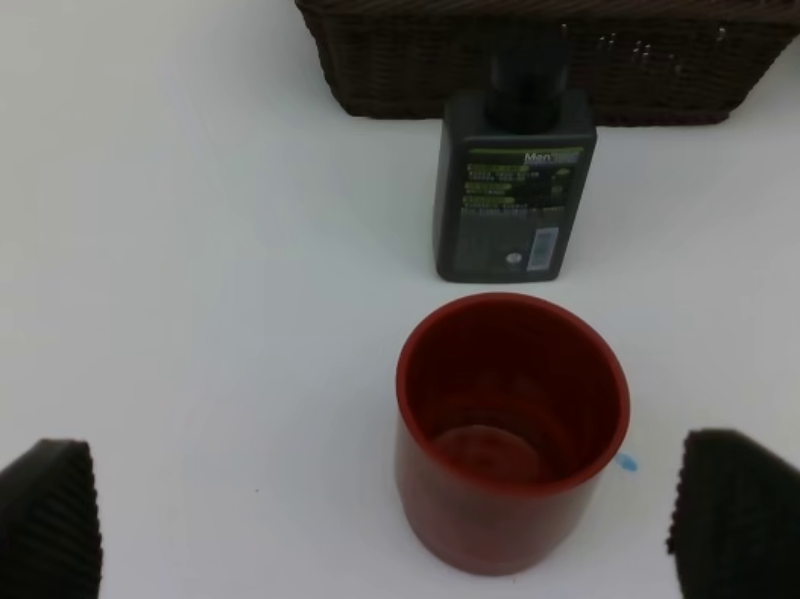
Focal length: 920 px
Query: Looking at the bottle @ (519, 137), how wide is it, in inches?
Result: Looks like 2.6 in.
